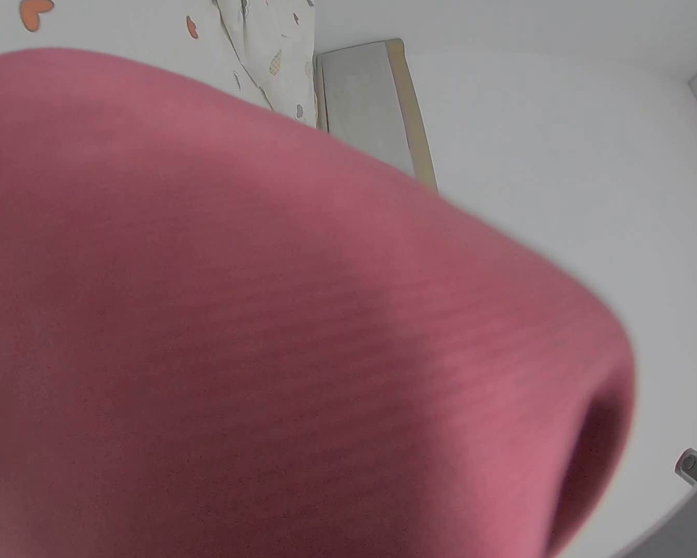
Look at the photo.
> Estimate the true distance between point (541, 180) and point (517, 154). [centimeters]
15.5cm
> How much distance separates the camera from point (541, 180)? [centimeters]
97.9cm
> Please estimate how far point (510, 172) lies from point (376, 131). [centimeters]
60.3cm
